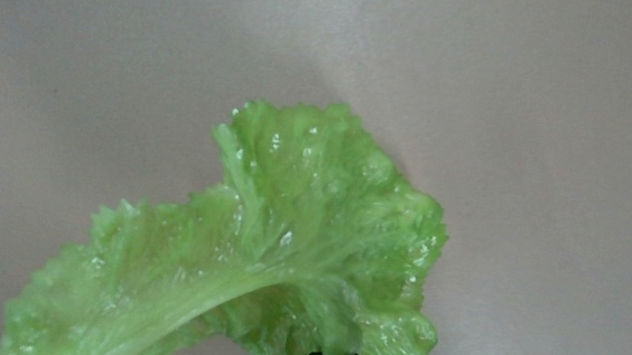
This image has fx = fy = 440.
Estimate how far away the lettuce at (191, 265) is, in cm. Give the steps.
True size ≈ 13.2 cm
Edges: (28, 285), (445, 234)
Size in pixels = sqrt((445 - 28)^2 + (285 - 234)^2) = 420 px
Depth = focal length * true size / size in pixels = 440 * 13.2 / 420 = 13.8 cm
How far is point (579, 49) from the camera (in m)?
0.201
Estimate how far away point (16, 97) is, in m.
0.195
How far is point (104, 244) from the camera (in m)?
0.129
